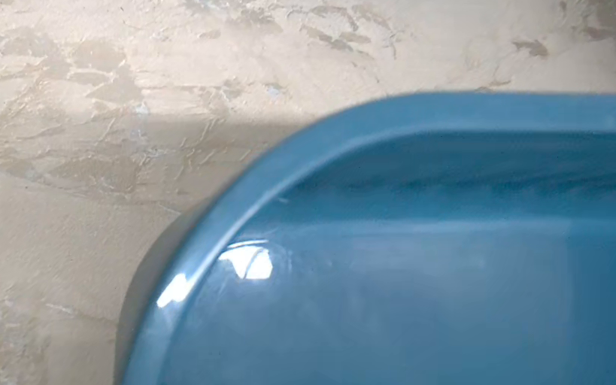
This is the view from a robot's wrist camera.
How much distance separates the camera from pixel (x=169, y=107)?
0.259 meters
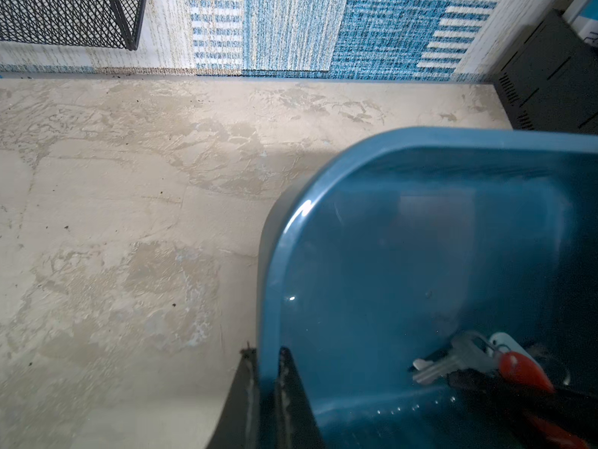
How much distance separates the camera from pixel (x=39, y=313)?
0.161 meters
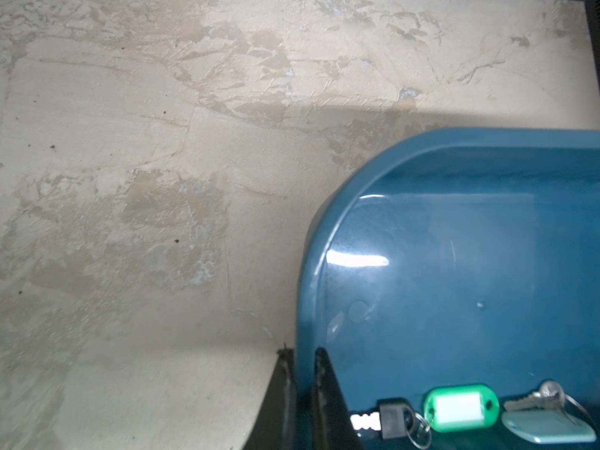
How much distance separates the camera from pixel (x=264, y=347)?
0.160 meters
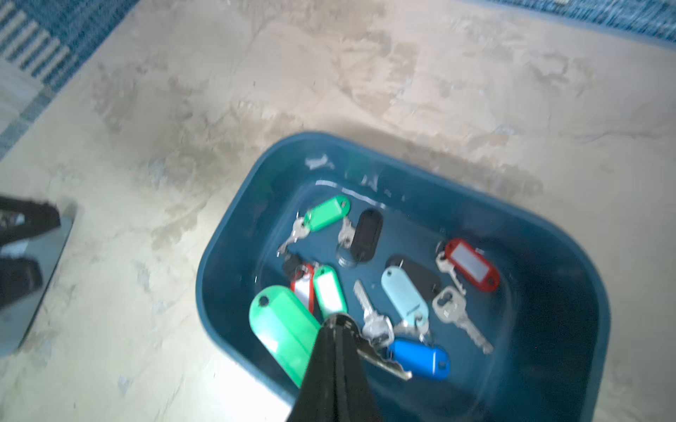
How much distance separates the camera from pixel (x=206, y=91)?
0.324 meters
